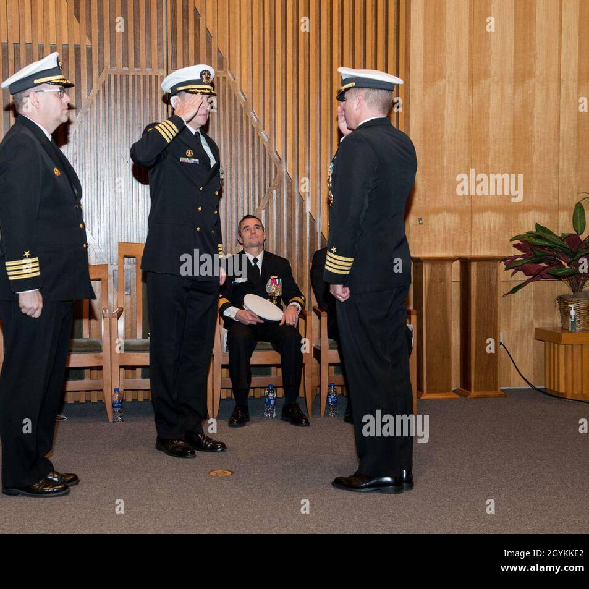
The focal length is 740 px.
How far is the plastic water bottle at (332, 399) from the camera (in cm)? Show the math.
Edge pixels: (334, 382), (330, 416)
Actual span ~ 22.5 cm
Span in pixels = sqrt((334 - 330)**2 + (416 - 382)**2) = 34 px
Depth = focal length * actual span / span in pixels = 740 * 22.5 / 34 = 489.7 cm
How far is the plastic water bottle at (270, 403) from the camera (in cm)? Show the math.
Edge pixels: (270, 384), (269, 419)
Actual span ~ 23.0 cm
Span in pixels = sqrt((270 - 269)**2 + (419 - 384)**2) = 35 px
Depth = focal length * actual span / span in pixels = 740 * 23.0 / 35 = 486.3 cm
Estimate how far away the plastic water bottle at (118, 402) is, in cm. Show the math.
Edge pixels: (117, 387), (117, 422)
Actual span ~ 22.9 cm
Span in pixels = 422 - 387 = 35 px
Depth = focal length * actual span / span in pixels = 740 * 22.9 / 35 = 484.2 cm
